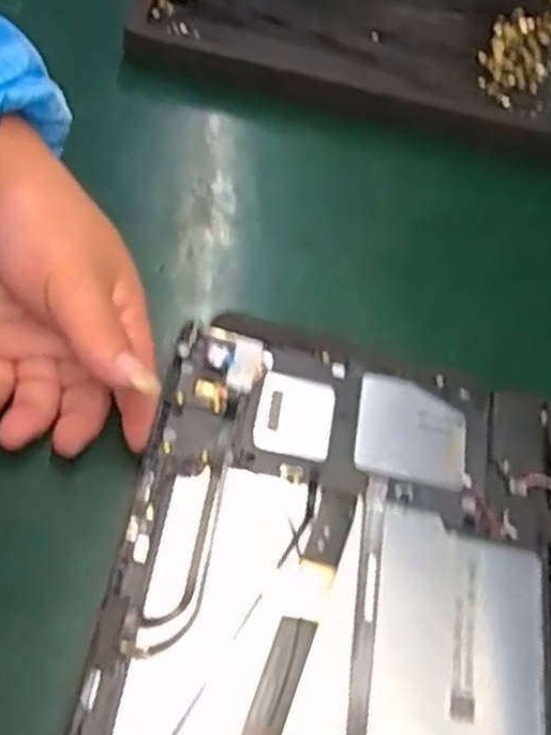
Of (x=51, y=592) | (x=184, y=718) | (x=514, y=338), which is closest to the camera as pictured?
(x=184, y=718)

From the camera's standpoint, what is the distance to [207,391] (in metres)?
0.330

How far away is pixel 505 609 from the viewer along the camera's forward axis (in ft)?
0.985

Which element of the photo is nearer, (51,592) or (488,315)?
(51,592)

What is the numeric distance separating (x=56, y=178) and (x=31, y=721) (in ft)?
0.658

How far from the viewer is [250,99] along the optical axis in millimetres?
464

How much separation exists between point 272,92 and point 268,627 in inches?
11.56

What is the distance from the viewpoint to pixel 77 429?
0.329 metres

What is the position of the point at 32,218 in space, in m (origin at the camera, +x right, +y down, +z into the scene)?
(-0.093, -0.057, 0.316)

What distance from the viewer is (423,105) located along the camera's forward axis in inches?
17.70

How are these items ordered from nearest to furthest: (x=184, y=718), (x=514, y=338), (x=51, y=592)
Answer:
(x=184, y=718), (x=51, y=592), (x=514, y=338)

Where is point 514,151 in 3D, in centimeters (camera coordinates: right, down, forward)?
(12.5, -11.4, 44.7)

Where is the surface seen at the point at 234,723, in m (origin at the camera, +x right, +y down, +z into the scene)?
(-0.013, 0.111, 0.270)

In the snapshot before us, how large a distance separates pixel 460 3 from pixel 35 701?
17.39 inches

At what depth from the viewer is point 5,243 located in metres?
0.313

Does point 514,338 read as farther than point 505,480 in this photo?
Yes

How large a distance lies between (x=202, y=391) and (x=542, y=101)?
27.1cm

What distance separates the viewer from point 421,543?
30.9cm

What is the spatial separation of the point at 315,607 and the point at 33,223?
0.174 metres

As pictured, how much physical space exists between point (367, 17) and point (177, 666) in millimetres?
380

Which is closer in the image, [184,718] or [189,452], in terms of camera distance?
[184,718]

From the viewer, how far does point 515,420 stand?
1.116 feet

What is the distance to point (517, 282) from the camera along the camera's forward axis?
452mm
